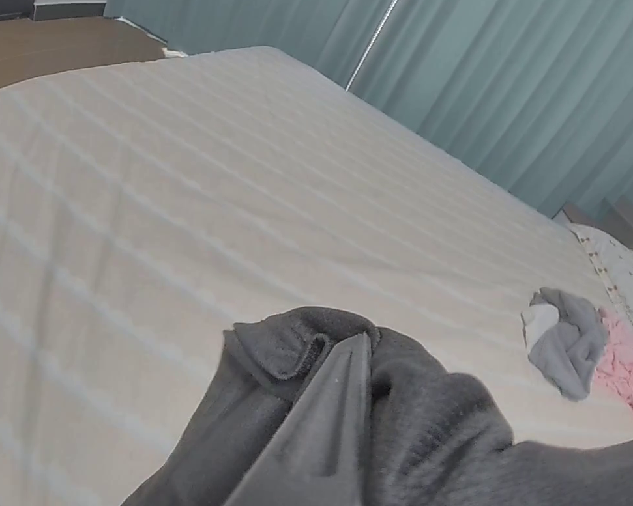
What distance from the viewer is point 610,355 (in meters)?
0.541

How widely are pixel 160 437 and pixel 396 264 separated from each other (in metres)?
0.426

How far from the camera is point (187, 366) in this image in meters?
0.329

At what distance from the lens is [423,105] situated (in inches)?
54.77

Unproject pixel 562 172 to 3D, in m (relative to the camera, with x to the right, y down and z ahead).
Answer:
(1.224, -0.358, 1.372)

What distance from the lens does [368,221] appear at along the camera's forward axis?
0.630 metres

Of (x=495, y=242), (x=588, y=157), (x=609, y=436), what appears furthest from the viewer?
(x=588, y=157)

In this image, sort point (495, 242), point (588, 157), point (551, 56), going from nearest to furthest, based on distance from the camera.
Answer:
point (495, 242) → point (551, 56) → point (588, 157)

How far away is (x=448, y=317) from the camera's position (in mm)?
533

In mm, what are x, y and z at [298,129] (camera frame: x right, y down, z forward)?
(-49, -291, 770)

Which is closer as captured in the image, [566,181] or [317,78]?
[317,78]

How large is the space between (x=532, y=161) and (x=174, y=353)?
1670mm

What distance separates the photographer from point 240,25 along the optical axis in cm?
147.0

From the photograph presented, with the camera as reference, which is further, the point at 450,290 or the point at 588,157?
the point at 588,157

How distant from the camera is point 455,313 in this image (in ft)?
1.793

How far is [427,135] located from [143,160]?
1.334 metres

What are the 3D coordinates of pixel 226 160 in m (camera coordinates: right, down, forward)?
(-0.160, -0.155, 0.572)

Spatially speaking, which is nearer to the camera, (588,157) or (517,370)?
(517,370)

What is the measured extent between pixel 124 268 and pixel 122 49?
5.700 feet

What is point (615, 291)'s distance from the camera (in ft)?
2.915

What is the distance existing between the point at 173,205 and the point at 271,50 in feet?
3.196

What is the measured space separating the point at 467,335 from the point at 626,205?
5.372 feet

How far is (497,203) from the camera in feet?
3.388
